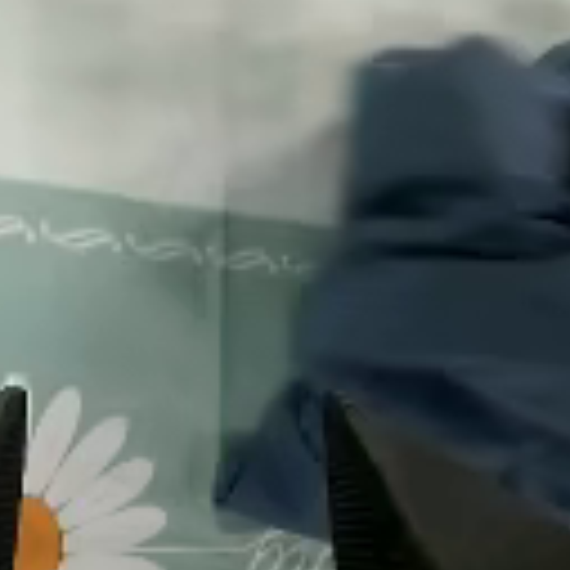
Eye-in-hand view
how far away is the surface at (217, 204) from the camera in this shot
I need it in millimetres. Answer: 424 millimetres.
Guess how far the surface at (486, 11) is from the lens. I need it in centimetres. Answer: 51.6 centimetres.
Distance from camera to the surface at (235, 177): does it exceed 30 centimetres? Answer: Yes.
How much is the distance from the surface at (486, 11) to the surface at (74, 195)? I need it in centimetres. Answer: 23.3 centimetres.
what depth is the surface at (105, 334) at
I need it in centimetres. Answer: 39.1 centimetres.
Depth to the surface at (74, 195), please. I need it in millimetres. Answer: 392 millimetres.
